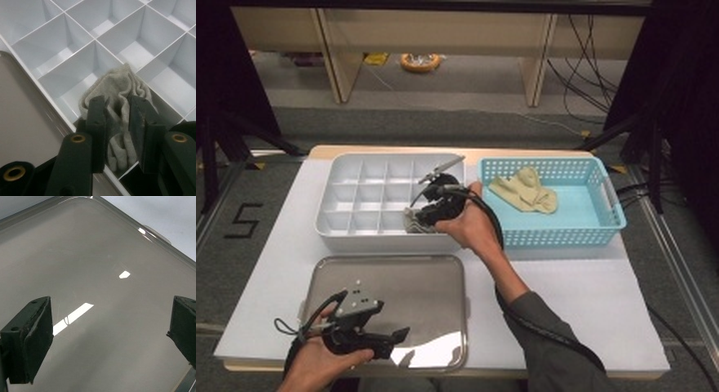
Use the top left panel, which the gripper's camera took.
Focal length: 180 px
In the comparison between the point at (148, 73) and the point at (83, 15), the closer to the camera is the point at (148, 73).
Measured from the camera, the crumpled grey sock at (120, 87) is 15 cm away.
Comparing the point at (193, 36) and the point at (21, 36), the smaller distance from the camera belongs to the point at (193, 36).
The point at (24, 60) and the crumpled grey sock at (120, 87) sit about 15 cm from each other.
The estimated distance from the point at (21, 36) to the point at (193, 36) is 23 cm.
